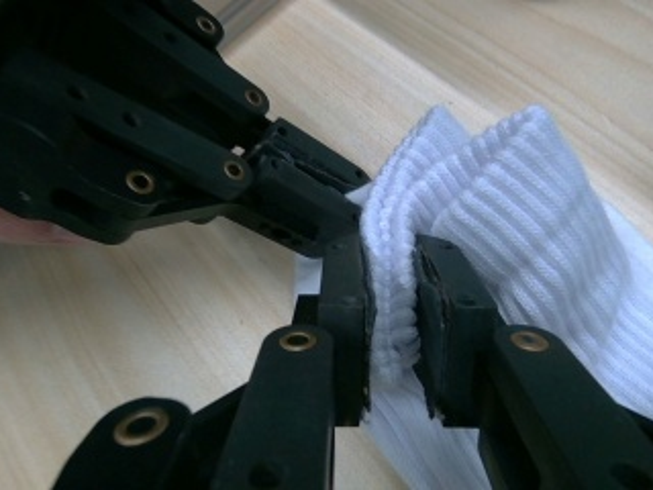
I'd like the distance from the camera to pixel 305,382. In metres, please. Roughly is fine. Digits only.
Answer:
0.06
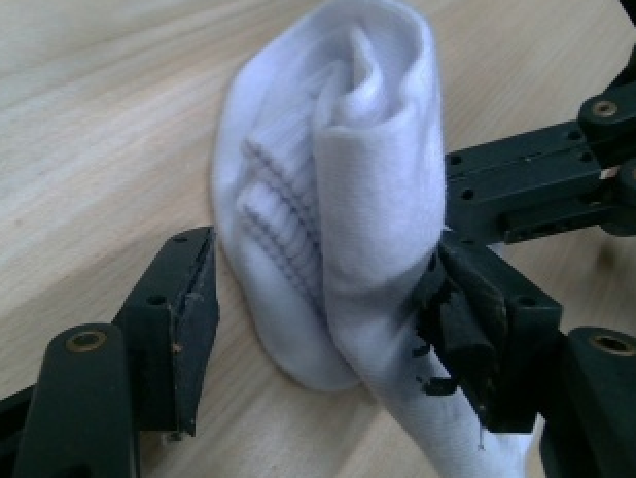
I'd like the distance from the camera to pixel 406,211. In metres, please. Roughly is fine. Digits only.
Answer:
0.08
